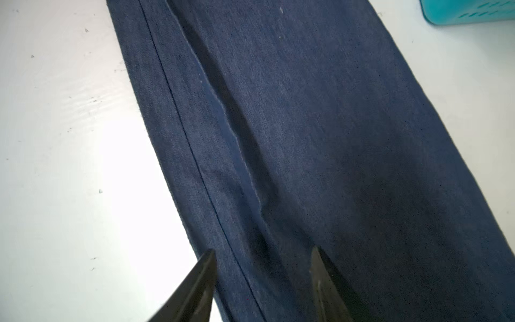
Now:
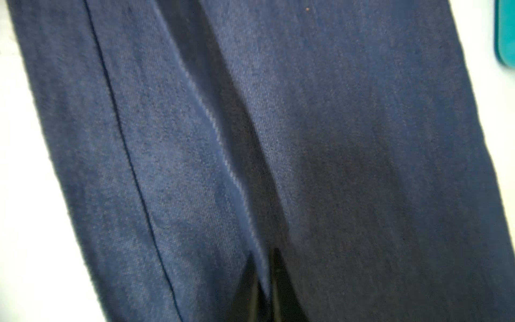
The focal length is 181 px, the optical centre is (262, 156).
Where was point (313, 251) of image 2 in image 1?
[296, 164]
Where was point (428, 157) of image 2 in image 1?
[378, 95]
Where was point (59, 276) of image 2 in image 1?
[145, 185]
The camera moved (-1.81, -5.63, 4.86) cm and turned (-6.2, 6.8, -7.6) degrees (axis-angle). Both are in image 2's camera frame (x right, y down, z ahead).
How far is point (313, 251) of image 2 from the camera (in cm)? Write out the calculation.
In image 1: (296, 164)
Lens distortion: small, but non-square pixels can throw off triangulation
Depth ≈ 9.9 cm
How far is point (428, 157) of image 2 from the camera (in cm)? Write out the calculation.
In image 1: (378, 95)
Lens distortion: small
With the camera's turn undone = (378, 95) rotated by (6.2, -6.8, 7.6) degrees = (361, 92)
Disparity in x = 361 − 428 = -67 px
Pixels from centre = 361 − 262 = 99 px
Depth = (focal length × move right − pixels from centre × move ahead) / disparity = (181 × (-1.81) − 99 × 4.86) / (-67) = (-327.61 − 481.14) / (-67) = -808.75 / (-67) = 12.1 cm
